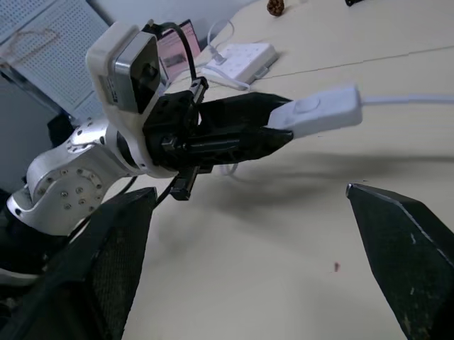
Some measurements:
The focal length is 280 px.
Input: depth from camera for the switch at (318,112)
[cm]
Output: Roughly 16.4 cm
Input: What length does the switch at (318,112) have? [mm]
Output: Roughly 56 mm
